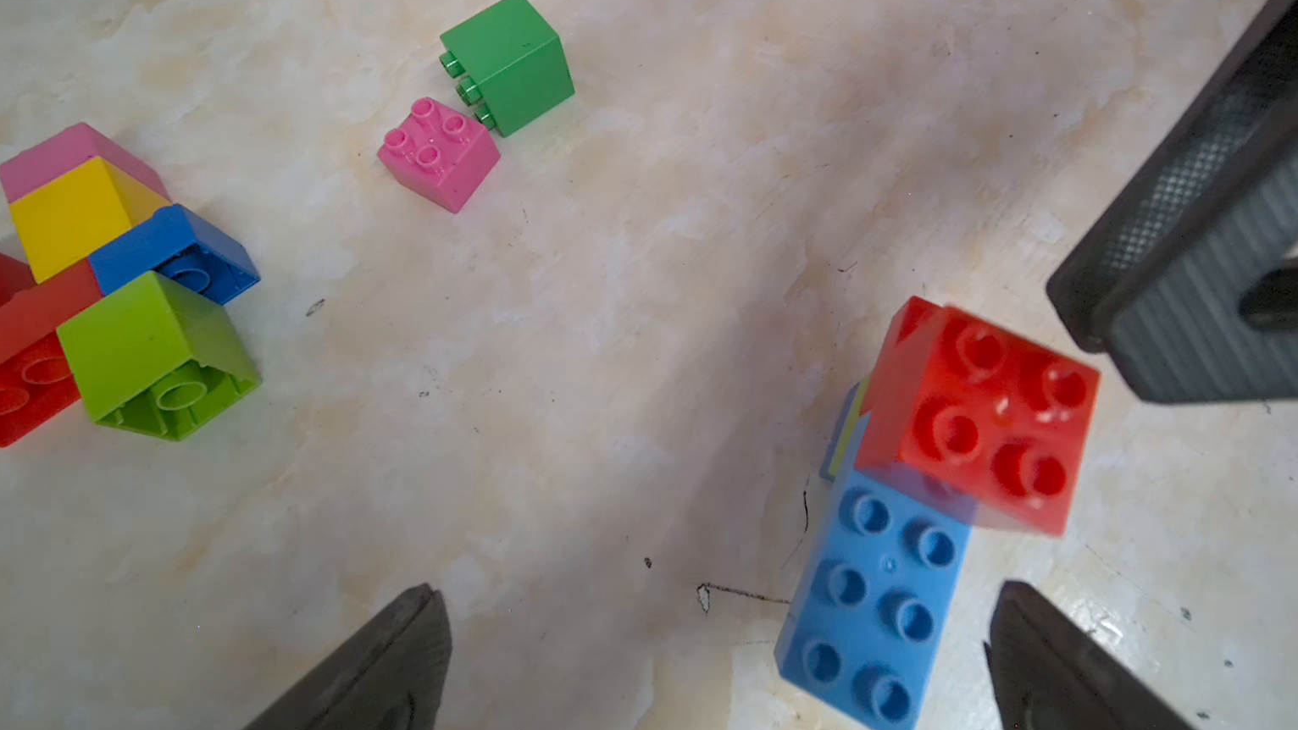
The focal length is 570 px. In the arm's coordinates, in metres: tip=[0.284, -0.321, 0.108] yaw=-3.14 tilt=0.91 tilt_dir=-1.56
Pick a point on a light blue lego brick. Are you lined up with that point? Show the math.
Light blue lego brick: pixel (857, 647)
Going straight down, the gripper lands at: (710, 605)
Offset right in the image ≈ 0.033 m
Offset up in the image ≈ -0.007 m
Image right, in the arm's axes = (cos(yaw), sin(yaw)) = (cos(-3.14), sin(-3.14)) = (-1.000, -0.002)
Image up, in the arm's axes = (-sin(yaw), cos(yaw)) = (0.002, -1.000)
Move = offset right × image right + offset up × image up = 0.033 × (-1.000, -0.002) + (-0.007) × (0.002, -1.000) = (-0.033, 0.007) m
Goal = tip + move = (0.284, -0.321) + (-0.033, 0.007) = (0.251, -0.314) m
Length of the move = √((-0.033)² + 0.007²) = 0.034 m
Lined up (within 0.02 m)? 0.034 ≥ 0.02, so no
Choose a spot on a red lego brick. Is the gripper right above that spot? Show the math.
Red lego brick: pixel (981, 403)
Going straight down, the gripper lands at: (710, 605)
Offset right in the image ≈ 0.055 m
Offset up in the image ≈ 0.036 m
Image right, in the arm's axes = (cos(yaw), sin(yaw)) = (cos(-3.14), sin(-3.14)) = (-1.000, -0.002)
Image up, in the arm's axes = (-sin(yaw), cos(yaw)) = (0.002, -1.000)
Move = offset right × image right + offset up × image up = 0.055 × (-1.000, -0.002) + 0.036 × (0.002, -1.000) = (-0.055, -0.036) m
Goal = tip + move = (0.284, -0.321) + (-0.055, -0.036) = (0.229, -0.357) m
Length of the move = √((-0.055)² + (-0.036)²) = 0.066 m
Lined up (within 0.02 m)? 0.066 ≥ 0.02, so no
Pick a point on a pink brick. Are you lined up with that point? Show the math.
Pink brick: pixel (439, 153)
Going straight down, the gripper lands at: (710, 605)
Offset right in the image ≈ -0.105 m
Offset up in the image ≈ 0.147 m
Image right, in the arm's axes = (cos(yaw), sin(yaw)) = (cos(-3.14), sin(-3.14)) = (-1.000, -0.002)
Image up, in the arm's axes = (-sin(yaw), cos(yaw)) = (0.002, -1.000)
Move = offset right × image right + offset up × image up = -0.105 × (-1.000, -0.002) + 0.147 × (0.002, -1.000) = (0.105, -0.147) m
Goal = tip + move = (0.284, -0.321) + (0.105, -0.147) = (0.389, -0.468) m
Length of the move = √(0.105² + (-0.147)²) = 0.181 m
Lined up (within 0.02 m)? 0.181 ≥ 0.02, so no
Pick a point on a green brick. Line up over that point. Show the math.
Green brick: pixel (162, 368)
Going straight down, the gripper lands at: (710, 605)
Offset right in the image ≈ -0.173 m
Offset up in the image ≈ 0.063 m
Image right, in the arm's axes = (cos(yaw), sin(yaw)) = (cos(-3.14), sin(-3.14)) = (-1.000, -0.002)
Image up, in the arm's axes = (-sin(yaw), cos(yaw)) = (0.002, -1.000)
Move = offset right × image right + offset up × image up = -0.173 × (-1.000, -0.002) + 0.063 × (0.002, -1.000) = (0.173, -0.063) m
Goal = tip + move = (0.284, -0.321) + (0.173, -0.063) = (0.457, -0.384) m
Length of the move = √(0.173² + (-0.063)²) = 0.184 m
Lined up before the move (within 0.02 m)? 0.184 ≥ 0.02, so no
